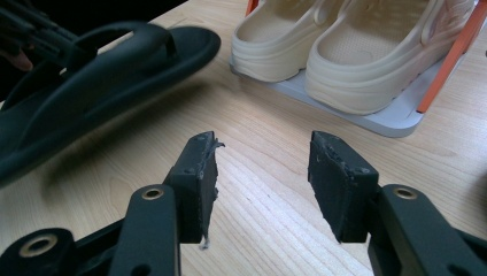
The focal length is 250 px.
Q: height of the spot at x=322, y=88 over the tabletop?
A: 0.041 m
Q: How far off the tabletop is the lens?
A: 0.198 m
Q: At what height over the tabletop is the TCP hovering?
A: 0.108 m
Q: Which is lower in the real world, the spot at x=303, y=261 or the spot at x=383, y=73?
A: the spot at x=303, y=261
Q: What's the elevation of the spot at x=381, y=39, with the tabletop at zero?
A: 0.041 m
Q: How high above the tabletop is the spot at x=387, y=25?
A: 0.037 m
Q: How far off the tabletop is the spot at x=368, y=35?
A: 0.042 m
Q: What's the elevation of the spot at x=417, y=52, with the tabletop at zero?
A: 0.050 m
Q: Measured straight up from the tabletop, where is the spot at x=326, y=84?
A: 0.046 m
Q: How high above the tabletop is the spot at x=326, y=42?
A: 0.059 m
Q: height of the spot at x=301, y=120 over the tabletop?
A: 0.000 m
